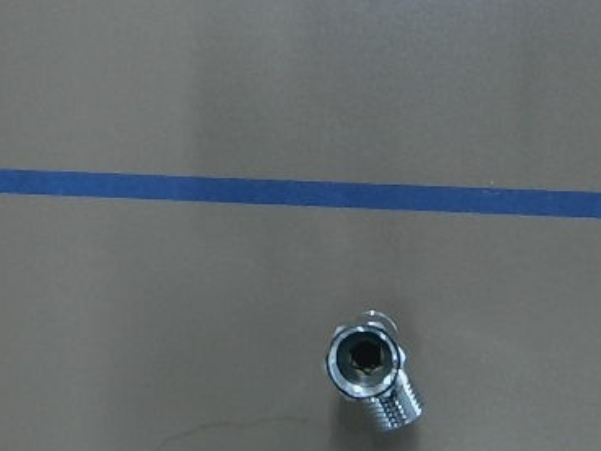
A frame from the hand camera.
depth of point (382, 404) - 26 cm
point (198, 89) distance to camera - 31 cm
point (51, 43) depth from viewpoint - 32 cm
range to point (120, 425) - 31 cm
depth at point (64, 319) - 32 cm
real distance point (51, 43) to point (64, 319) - 11 cm
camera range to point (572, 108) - 29 cm
